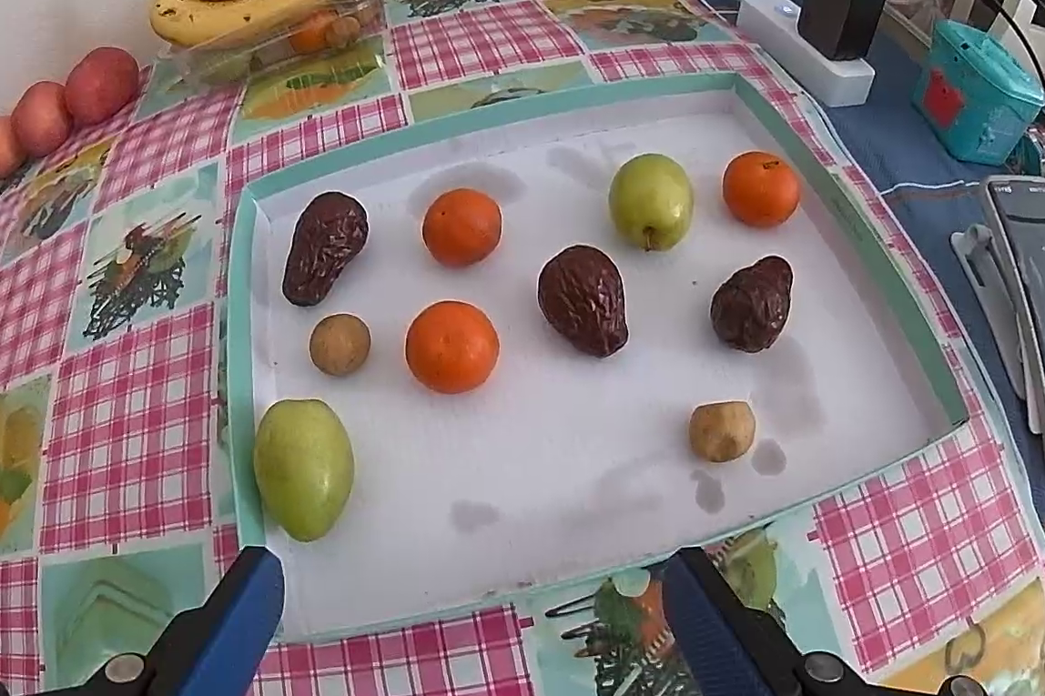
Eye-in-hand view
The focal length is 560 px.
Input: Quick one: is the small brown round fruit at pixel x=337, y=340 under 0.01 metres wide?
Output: Nope
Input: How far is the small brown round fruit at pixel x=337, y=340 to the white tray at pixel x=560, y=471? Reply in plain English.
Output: roughly 0.104 metres
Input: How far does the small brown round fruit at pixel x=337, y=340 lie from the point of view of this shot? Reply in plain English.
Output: Roughly 0.224 metres.
